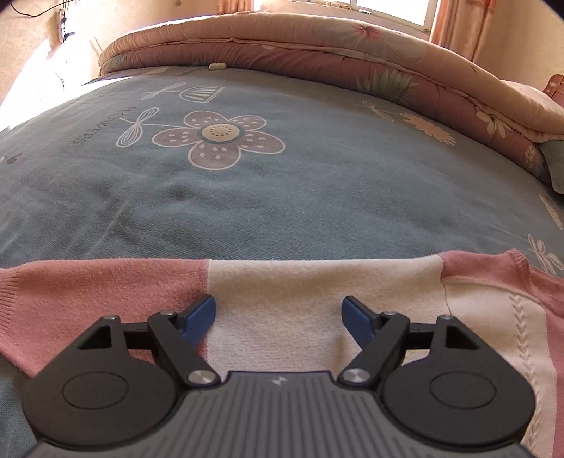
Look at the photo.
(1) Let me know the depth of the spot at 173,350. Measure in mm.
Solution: Depth: 72 millimeters.
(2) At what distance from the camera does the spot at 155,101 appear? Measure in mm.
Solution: I'd say 408 millimeters.
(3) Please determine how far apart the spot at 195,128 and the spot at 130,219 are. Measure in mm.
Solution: About 191 millimeters.
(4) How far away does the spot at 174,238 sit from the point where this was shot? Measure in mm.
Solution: The camera is 199 millimeters from the spot at 174,238.
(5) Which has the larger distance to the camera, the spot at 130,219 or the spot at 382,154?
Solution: The spot at 382,154 sits farther back.
